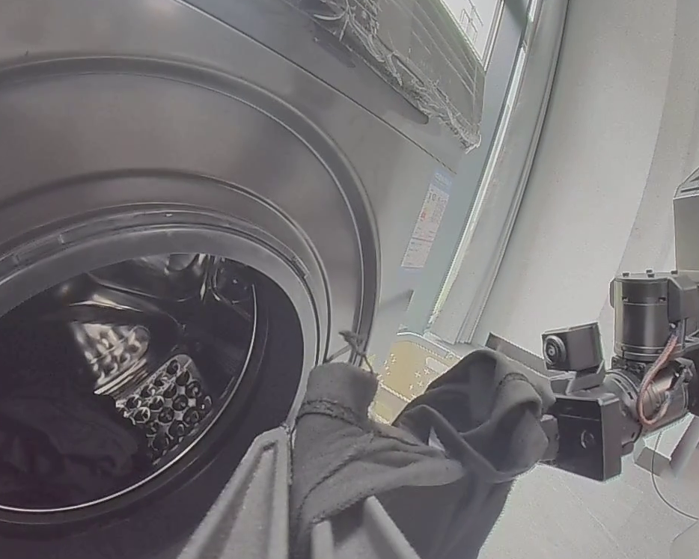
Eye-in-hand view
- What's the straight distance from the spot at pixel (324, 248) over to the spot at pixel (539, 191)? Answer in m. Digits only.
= 2.233
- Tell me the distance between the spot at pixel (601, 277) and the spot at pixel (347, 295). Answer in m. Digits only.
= 2.217
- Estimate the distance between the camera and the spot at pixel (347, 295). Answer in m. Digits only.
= 0.337
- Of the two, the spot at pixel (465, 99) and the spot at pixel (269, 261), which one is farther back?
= spot at pixel (465, 99)
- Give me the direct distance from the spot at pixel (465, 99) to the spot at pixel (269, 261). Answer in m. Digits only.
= 0.254
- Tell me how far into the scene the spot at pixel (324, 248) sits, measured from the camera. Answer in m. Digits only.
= 0.284
